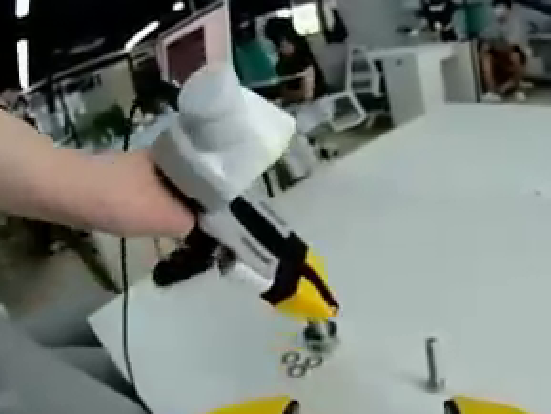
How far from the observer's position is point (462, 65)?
347.6 centimetres

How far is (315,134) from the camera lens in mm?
2568

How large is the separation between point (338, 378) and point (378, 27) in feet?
20.740

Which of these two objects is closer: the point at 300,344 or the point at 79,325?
the point at 300,344

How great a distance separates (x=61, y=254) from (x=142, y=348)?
3503 millimetres

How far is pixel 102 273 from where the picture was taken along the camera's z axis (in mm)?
2794

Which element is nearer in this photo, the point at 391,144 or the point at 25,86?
the point at 391,144

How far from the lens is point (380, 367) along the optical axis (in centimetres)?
35.1

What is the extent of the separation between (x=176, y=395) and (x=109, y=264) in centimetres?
201.4

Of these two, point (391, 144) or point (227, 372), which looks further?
point (391, 144)

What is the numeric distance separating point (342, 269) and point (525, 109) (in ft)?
2.781

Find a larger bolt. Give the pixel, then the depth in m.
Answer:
(321, 332), 0.392 m

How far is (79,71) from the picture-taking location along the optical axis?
187.83 inches

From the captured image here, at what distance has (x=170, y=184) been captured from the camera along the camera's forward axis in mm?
265

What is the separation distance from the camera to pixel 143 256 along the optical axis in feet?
7.367

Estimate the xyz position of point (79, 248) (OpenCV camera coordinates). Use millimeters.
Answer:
(-1840, 360, 3414)

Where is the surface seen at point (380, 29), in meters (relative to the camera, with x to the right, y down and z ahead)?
(1.529, -2.793, 5.725)

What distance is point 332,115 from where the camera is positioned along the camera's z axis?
261.5 cm
